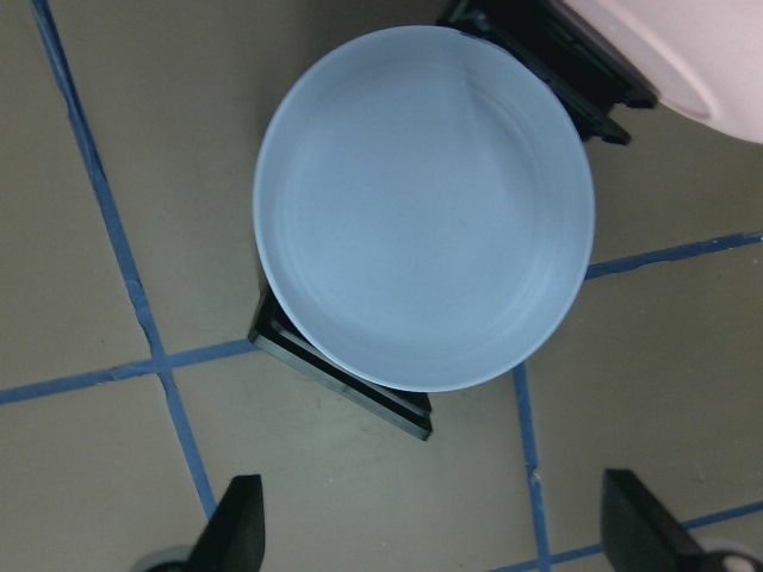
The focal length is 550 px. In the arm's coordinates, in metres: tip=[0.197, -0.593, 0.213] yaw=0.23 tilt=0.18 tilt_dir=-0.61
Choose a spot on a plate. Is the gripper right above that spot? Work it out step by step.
Plate: at (425, 190)
Where the gripper would land: (370, 310)
Offset right in the image ≈ 0.036 m
Offset up in the image ≈ 0.071 m
Image right, in the arm's axes = (cos(yaw), sin(yaw)) = (cos(0.23), sin(0.23)) = (0.974, 0.228)
Image up, in the arm's axes = (-sin(yaw), cos(yaw)) = (-0.228, 0.974)
Move = offset right × image right + offset up × image up = 0.036 × (0.974, 0.228) + 0.071 × (-0.228, 0.974) = (0.019, 0.077) m
Goal = tip + move = (0.197, -0.593) + (0.019, 0.077) = (0.216, -0.516) m
Distance to move = √(0.019² + 0.077²) = 0.079 m
Lined up (within 0.02 m)? 0.079 ≥ 0.02, so no
